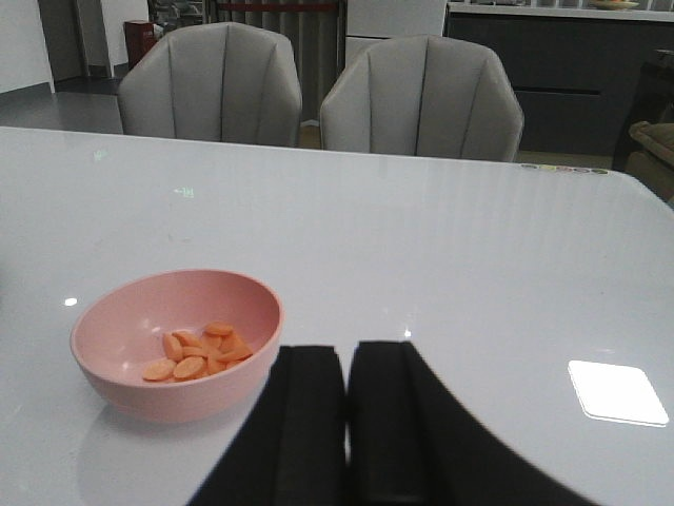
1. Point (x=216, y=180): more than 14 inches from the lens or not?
yep
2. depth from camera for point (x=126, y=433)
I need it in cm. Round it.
approximately 33 centimeters
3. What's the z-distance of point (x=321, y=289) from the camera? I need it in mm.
approximately 495 millimeters
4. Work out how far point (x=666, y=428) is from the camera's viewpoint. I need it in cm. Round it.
approximately 35 centimeters
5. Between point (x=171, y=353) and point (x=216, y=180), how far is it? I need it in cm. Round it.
approximately 41 centimeters
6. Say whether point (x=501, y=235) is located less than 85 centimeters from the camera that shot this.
yep
